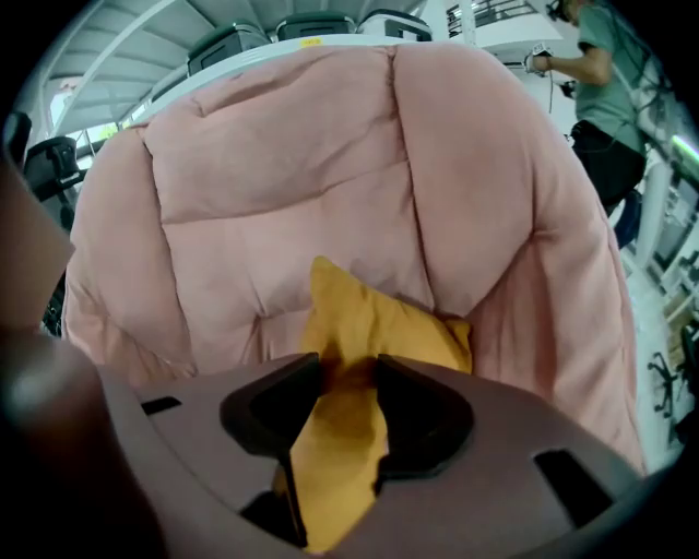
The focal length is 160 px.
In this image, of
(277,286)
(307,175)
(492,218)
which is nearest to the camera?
(492,218)

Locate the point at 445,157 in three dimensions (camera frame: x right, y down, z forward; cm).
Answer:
(9.2, -11.5, 12.6)

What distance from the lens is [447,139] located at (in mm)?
117

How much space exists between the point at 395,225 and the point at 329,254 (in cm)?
8.3

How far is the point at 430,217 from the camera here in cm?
16.2

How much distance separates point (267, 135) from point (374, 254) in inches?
6.94

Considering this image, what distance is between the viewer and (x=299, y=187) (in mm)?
170

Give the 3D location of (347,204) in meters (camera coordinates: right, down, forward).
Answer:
(-0.003, -0.079, 0.173)

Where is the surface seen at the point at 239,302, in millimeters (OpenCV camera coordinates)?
(-144, 35, 188)

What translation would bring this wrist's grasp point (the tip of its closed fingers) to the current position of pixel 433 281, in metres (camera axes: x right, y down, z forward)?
(0.107, -0.047, 0.080)

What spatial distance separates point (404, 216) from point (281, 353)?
231 mm

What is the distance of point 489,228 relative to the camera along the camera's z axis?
0.377 feet

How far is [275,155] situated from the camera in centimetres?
14.3

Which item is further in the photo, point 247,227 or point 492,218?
point 247,227

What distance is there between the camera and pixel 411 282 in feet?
0.633

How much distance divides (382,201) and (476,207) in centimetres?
9.5

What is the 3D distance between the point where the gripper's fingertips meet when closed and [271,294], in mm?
129

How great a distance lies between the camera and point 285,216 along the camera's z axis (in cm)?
18.3

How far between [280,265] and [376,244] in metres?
0.116

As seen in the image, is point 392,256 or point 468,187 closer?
point 468,187

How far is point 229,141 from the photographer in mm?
122

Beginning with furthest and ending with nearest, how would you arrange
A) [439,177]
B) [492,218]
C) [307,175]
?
[307,175], [439,177], [492,218]

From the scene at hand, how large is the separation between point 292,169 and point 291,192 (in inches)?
1.04

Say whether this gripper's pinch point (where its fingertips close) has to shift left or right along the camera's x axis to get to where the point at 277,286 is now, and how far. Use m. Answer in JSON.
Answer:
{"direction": "left", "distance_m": 0.082}

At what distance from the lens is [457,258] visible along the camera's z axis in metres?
0.150
